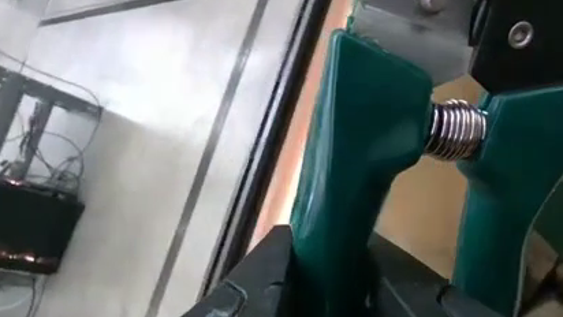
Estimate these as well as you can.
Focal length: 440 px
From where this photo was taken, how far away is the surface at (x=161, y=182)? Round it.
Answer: about 230 cm
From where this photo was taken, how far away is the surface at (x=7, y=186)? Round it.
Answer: about 250 cm
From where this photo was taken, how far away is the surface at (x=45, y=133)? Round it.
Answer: about 299 cm
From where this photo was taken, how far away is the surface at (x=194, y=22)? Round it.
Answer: about 261 cm
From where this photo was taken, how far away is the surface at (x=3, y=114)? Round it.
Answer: about 272 cm
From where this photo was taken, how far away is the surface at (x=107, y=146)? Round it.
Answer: about 285 cm
